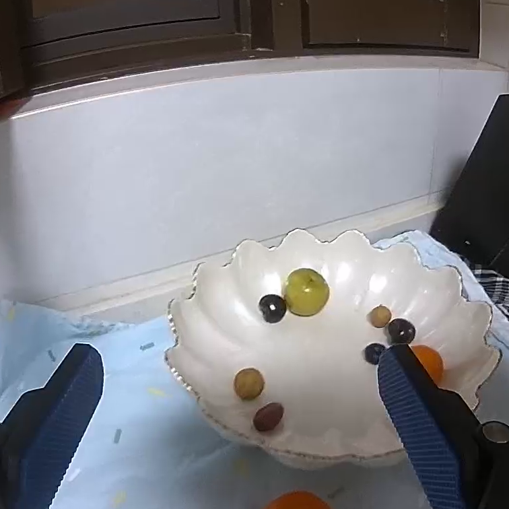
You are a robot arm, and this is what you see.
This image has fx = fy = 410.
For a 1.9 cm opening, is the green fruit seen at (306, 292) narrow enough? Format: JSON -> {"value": false}
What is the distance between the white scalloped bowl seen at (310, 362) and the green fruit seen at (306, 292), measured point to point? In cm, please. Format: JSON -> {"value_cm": 7.1}
